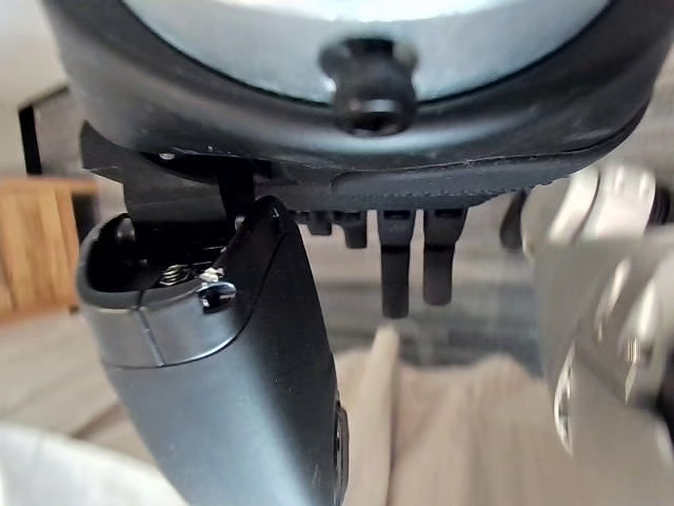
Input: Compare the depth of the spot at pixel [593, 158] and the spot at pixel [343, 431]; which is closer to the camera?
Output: spot at pixel [593, 158]
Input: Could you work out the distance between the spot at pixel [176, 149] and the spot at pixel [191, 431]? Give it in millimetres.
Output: 49
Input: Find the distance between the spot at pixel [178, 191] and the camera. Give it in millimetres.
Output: 57
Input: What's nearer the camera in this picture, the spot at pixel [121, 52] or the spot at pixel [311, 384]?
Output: spot at pixel [121, 52]
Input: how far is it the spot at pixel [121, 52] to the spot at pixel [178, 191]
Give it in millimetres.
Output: 22
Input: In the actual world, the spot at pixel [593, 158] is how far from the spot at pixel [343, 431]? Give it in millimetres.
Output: 89
